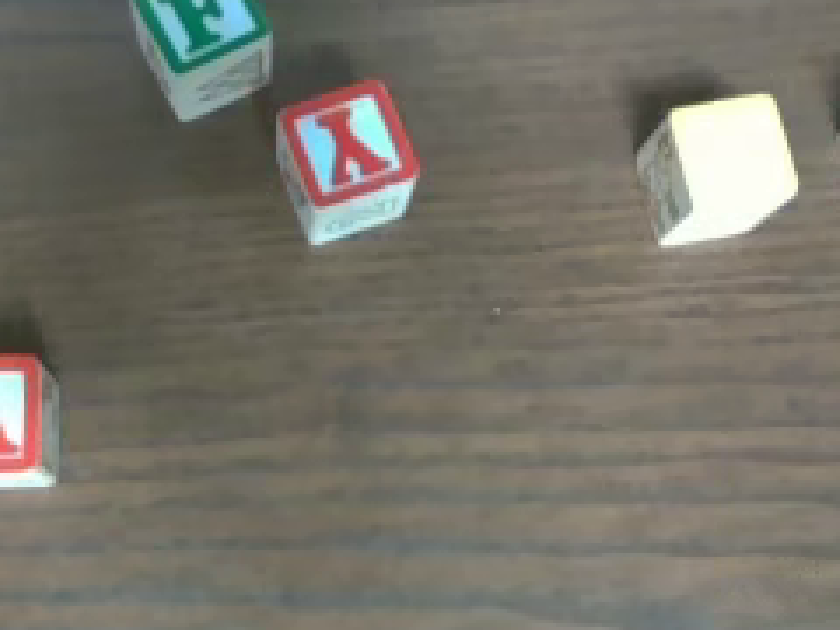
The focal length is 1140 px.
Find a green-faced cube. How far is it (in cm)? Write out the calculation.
Location: (201, 15)
Endpoints: (148, 64), (261, 7)
Size in the image = sqrt((261 - 148)^2 + (64 - 7)^2) = 127 px
Physical size: about 3.4 cm
Depth = focal length * physical size / size in the image = 1140 * 3.4 / 127 = 30.5 cm
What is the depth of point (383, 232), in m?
0.329
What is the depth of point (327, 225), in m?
0.314
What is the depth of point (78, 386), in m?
0.320
